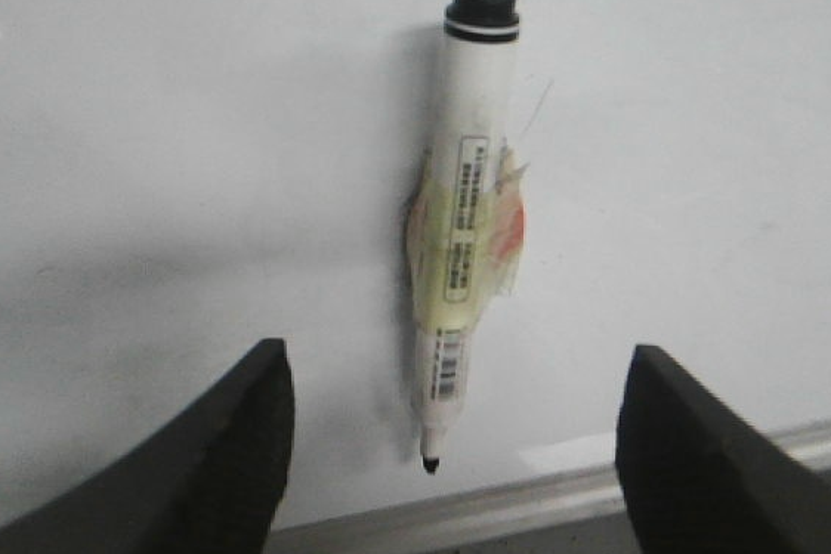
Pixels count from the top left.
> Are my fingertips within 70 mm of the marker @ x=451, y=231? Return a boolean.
True
